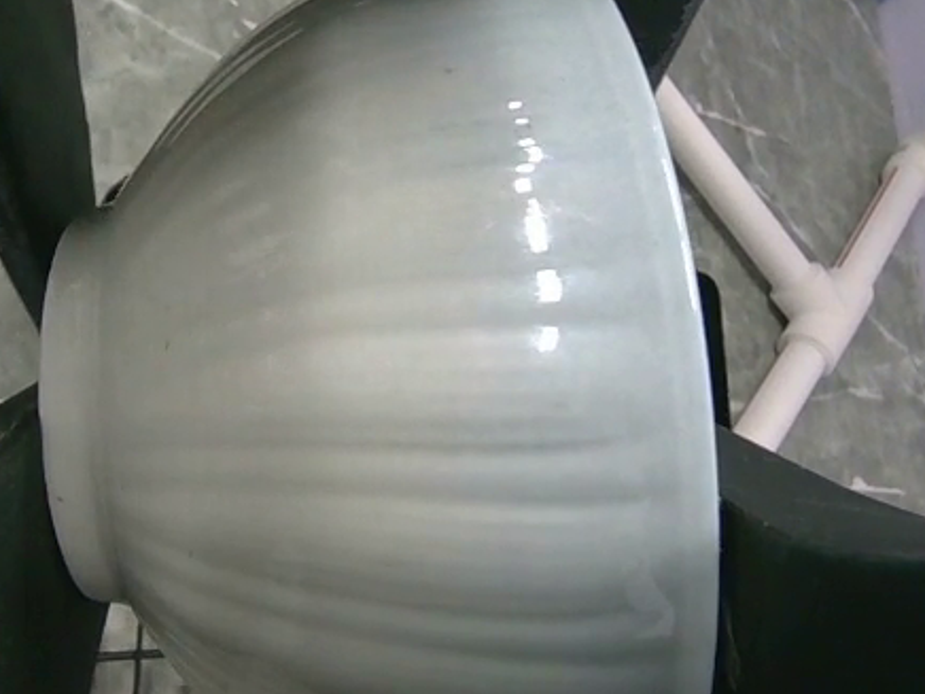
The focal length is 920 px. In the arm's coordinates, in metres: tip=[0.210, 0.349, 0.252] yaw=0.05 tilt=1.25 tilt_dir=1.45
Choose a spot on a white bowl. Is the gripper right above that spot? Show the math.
White bowl: pixel (372, 395)
Spot straight below the gripper: (93, 483)
Error right in the picture ~ -0.028 m, ignoring height (the point only appears right of the landing spot because of the viewpoint)
Error up in the picture ~ -0.018 m, ignoring height (the point only appears above the landing spot because of the viewpoint)
Picture right, in the arm's axes = (cos(yaw), sin(yaw)) = (cos(0.05), sin(0.05)) = (0.999, 0.050)
Picture up, in the arm's axes = (-sin(yaw), cos(yaw)) = (-0.050, 0.999)
Move = error right * picture right + error up * picture up = -0.028 * (0.999, 0.050) + (-0.018) * (-0.050, 0.999) = (-0.027, -0.019) m
Goal = tip + move = (0.210, 0.349) + (-0.027, -0.019) = (0.183, 0.330) m
Distance to move = sqrt((-0.027)**2 + (-0.019)**2) = 0.033 m
Lined up (within 0.02 m)? 0.033 >= 0.02, so no
